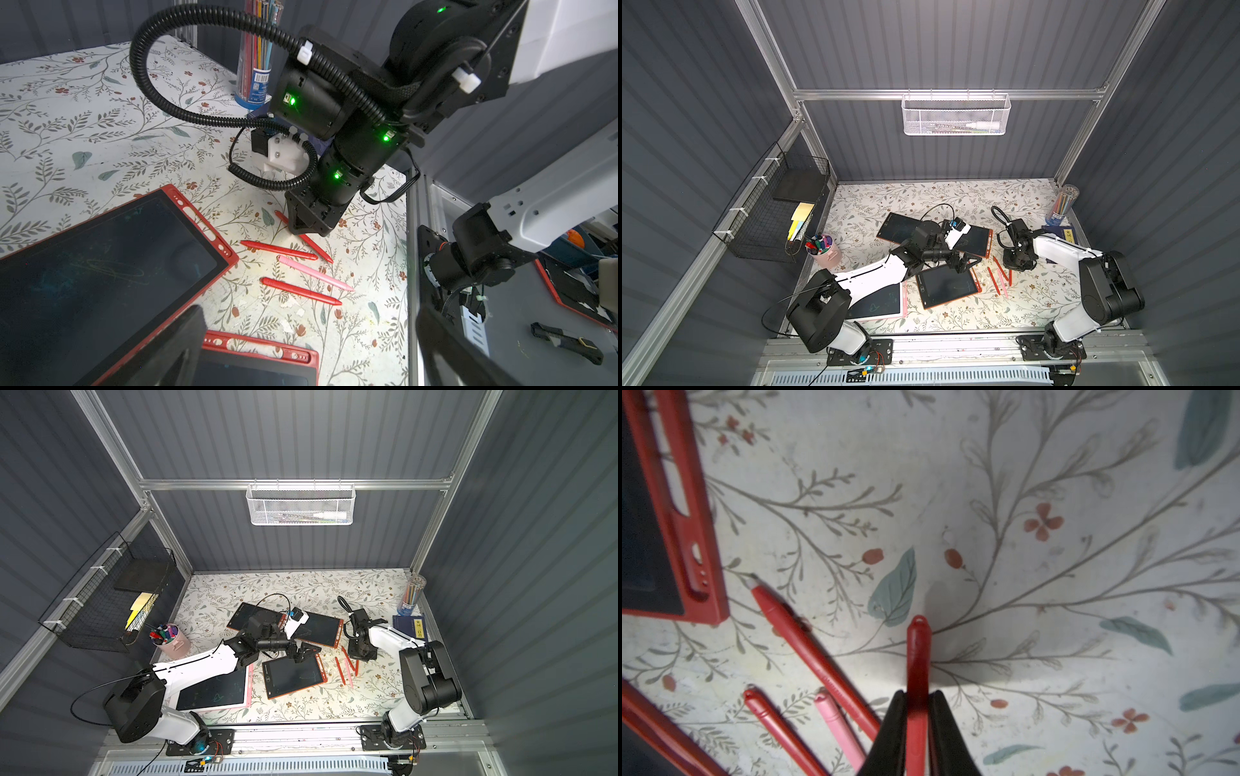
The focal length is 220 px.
### Where does the red stylus at pixel (323, 252) sit laterally compared with the fingertips?
22 millimetres right.

### The red stylus at pixel (323, 252) is how far from the camera?
329 millimetres.

